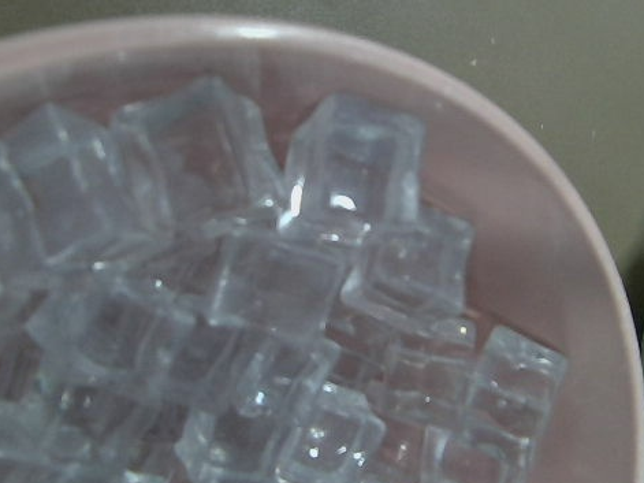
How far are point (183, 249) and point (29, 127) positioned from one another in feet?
0.117

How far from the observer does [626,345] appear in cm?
14.2

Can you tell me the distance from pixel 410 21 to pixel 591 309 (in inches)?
4.87

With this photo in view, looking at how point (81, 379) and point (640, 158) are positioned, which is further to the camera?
point (640, 158)

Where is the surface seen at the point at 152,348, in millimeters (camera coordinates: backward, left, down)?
(-131, 35, 22)

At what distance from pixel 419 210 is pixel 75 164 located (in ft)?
0.228

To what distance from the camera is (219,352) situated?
137mm

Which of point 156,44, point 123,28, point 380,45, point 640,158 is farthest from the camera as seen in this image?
point 640,158

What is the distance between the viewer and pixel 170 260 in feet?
0.418

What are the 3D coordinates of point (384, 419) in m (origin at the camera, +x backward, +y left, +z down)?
(-0.159, -0.016, 0.044)

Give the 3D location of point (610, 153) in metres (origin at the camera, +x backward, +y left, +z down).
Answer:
(-0.289, -0.133, -0.040)

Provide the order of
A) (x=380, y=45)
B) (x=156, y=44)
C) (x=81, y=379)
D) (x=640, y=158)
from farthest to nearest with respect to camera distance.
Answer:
(x=640, y=158) → (x=380, y=45) → (x=81, y=379) → (x=156, y=44)

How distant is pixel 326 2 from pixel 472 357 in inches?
4.69

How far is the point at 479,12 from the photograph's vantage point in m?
0.236

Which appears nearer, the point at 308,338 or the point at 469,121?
the point at 469,121

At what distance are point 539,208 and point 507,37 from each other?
139 millimetres

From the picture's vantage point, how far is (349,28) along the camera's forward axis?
0.206 m

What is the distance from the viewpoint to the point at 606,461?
0.155m

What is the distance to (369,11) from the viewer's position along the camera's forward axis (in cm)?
21.0

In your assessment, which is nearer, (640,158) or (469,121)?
(469,121)

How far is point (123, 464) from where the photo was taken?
0.449ft

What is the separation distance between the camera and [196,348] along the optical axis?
0.135 meters

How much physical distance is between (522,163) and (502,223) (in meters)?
0.020
